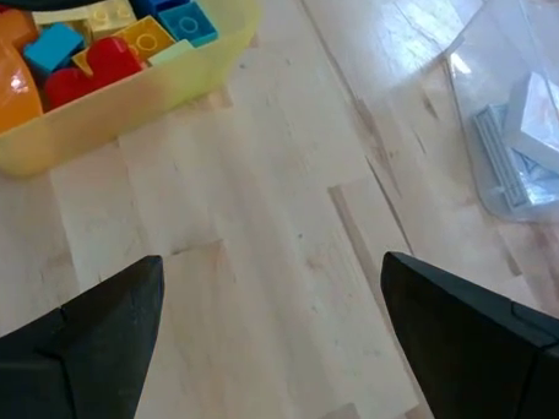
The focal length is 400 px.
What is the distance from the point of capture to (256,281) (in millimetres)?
259

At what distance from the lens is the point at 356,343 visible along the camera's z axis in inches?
10.49

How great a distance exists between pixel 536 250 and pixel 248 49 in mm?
283

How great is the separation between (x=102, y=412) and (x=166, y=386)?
0.553ft

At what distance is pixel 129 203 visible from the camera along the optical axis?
248 mm

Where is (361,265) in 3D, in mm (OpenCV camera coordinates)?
(56, 39, 286)

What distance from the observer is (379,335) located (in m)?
0.27

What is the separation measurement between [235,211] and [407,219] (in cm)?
13.2

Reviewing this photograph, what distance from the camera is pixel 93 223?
237 mm

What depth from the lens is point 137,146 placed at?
0.859ft

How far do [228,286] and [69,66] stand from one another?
166 millimetres

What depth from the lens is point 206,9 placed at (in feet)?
0.95

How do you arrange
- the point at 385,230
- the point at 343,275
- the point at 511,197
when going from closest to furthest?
the point at 343,275
the point at 385,230
the point at 511,197

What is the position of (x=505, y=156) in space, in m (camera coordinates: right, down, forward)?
(0.181, -0.043, 0.337)

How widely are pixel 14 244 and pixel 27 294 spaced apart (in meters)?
0.03

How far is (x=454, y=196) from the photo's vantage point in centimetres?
33.3

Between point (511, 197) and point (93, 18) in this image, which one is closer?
point (93, 18)

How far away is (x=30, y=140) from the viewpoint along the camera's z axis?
20.1 cm

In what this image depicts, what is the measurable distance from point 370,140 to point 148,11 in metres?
0.19

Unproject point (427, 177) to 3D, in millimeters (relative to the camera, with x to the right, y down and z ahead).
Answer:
(117, -26, 331)

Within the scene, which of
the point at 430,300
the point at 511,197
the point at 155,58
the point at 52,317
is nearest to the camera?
the point at 52,317

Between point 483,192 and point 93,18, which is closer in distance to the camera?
point 93,18

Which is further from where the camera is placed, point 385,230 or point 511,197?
point 511,197
